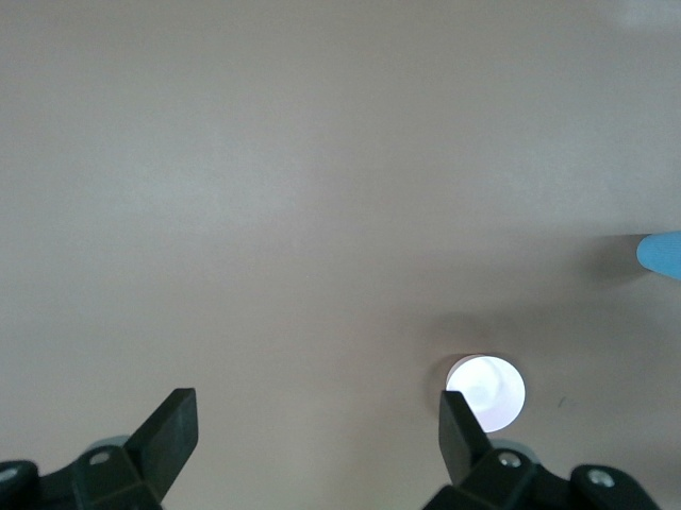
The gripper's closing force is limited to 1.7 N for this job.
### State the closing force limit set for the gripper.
1.7 N

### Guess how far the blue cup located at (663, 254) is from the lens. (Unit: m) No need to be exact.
0.57 m

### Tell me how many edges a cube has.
12 edges

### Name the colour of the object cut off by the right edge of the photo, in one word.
Blue

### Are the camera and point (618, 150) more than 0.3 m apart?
yep

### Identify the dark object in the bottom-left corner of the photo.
A gripper finger

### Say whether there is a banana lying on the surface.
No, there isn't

